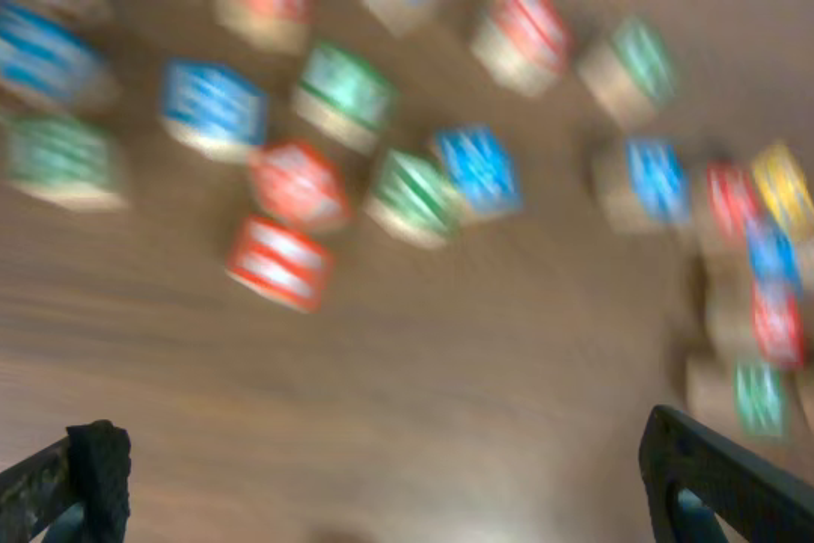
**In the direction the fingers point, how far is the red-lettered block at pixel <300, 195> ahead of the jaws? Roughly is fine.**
16 centimetres

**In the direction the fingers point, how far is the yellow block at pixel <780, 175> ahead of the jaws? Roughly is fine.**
23 centimetres

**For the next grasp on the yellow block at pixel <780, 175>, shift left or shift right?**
Right

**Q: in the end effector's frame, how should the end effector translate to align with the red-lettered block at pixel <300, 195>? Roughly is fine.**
Left by 3 centimetres and up by 0 centimetres

